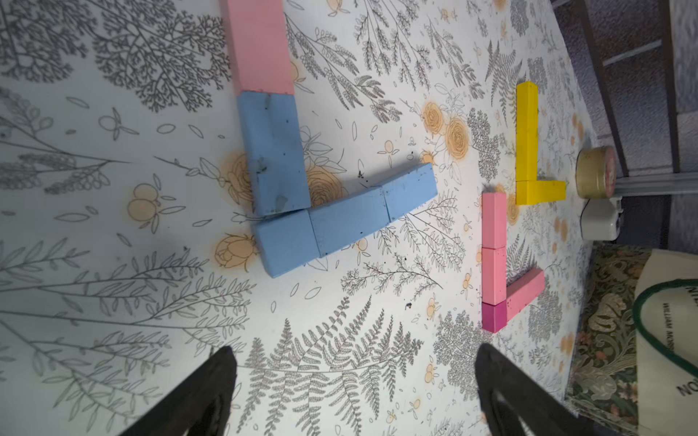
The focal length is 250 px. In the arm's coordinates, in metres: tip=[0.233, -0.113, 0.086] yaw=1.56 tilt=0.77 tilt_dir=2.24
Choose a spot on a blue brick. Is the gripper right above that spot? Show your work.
Blue brick: pixel (347, 220)
Going straight down, the gripper lands at: (283, 301)
Offset right in the image ≈ 0.037 m
Offset up in the image ≈ 0.047 m
Image right, in the arm's axes = (cos(yaw), sin(yaw)) = (cos(1.56), sin(1.56)) = (0.011, 1.000)
Image up, in the arm's axes = (-sin(yaw), cos(yaw)) = (-1.000, 0.011)
Move = offset right * image right + offset up * image up = 0.037 * (0.011, 1.000) + 0.047 * (-1.000, 0.011) = (-0.047, 0.038) m
New position = tip + move = (0.233, -0.113) + (-0.047, 0.038) = (0.186, -0.075) m
Length of the move = sqrt((-0.047)^2 + 0.038^2) = 0.060 m
Lined up (within 0.02 m)? 0.060 >= 0.02, so no
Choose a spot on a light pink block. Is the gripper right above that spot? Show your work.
Light pink block: pixel (255, 23)
Going straight down, the gripper lands at: (283, 301)
Offset right in the image ≈ -0.021 m
Offset up in the image ≈ 0.143 m
Image right, in the arm's axes = (cos(yaw), sin(yaw)) = (cos(1.56), sin(1.56)) = (0.011, 1.000)
Image up, in the arm's axes = (-sin(yaw), cos(yaw)) = (-1.000, 0.011)
Move = offset right * image right + offset up * image up = -0.021 * (0.011, 1.000) + 0.143 * (-1.000, 0.011) = (-0.143, -0.019) m
New position = tip + move = (0.233, -0.113) + (-0.143, -0.019) = (0.090, -0.132) m
Length of the move = sqrt((-0.143)^2 + (-0.019)^2) = 0.144 m
Lined up (within 0.02 m)? 0.144 >= 0.02, so no
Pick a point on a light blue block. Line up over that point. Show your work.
Light blue block: pixel (267, 111)
Going straight down, the gripper lands at: (283, 301)
Offset right in the image ≈ -0.015 m
Offset up in the image ≈ 0.102 m
Image right, in the arm's axes = (cos(yaw), sin(yaw)) = (cos(1.56), sin(1.56)) = (0.011, 1.000)
Image up, in the arm's axes = (-sin(yaw), cos(yaw)) = (-1.000, 0.011)
Move = offset right * image right + offset up * image up = -0.015 * (0.011, 1.000) + 0.102 * (-1.000, 0.011) = (-0.102, -0.014) m
New position = tip + move = (0.233, -0.113) + (-0.102, -0.014) = (0.131, -0.127) m
Length of the move = sqrt((-0.102)^2 + (-0.014)^2) = 0.103 m
Already lined up (within 0.02 m)? 0.103 >= 0.02, so no
